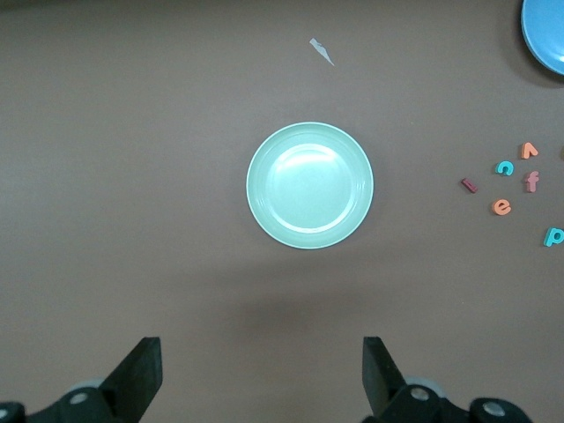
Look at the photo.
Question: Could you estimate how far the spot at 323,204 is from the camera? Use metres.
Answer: It's about 0.551 metres away.

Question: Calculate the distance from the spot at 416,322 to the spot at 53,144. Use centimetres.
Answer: 67.1 centimetres

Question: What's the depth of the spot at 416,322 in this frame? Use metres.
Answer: I'd say 0.570 metres.

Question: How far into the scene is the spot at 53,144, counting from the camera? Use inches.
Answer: Maybe 21.9 inches.

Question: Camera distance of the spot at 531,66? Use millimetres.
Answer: 537 millimetres or so.

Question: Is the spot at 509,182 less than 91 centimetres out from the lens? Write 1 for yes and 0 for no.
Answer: 1

